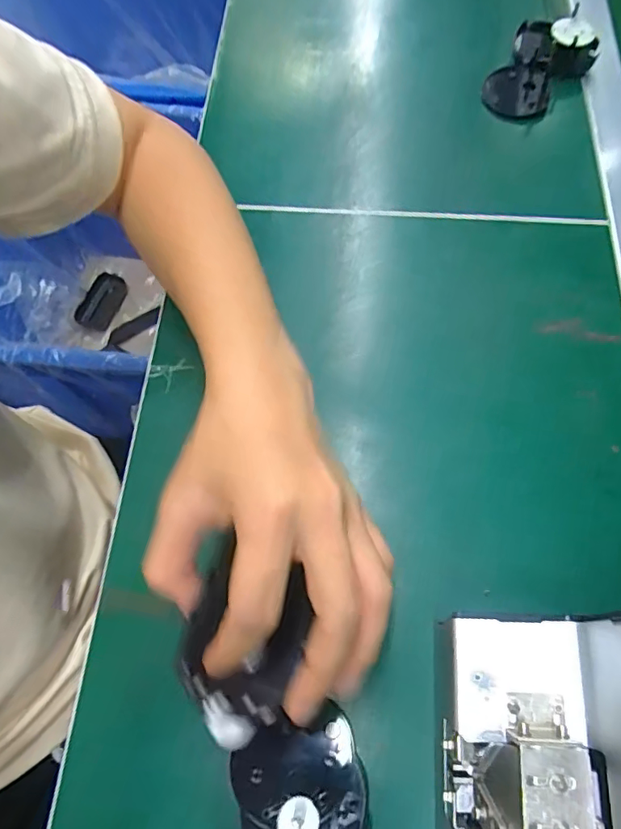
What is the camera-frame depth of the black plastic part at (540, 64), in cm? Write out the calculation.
Opposite edges: (488, 112), (583, 21)
Actual size across the line of sight ≈ 11.4 cm
Size in pixels = √((583 - 488)² + (112 - 21)²) = 132 px
Focal length ≈ 490 px
Distance = focal length · actual size / size in pixels = 490 · 11.4 / 132 = 42.3 cm
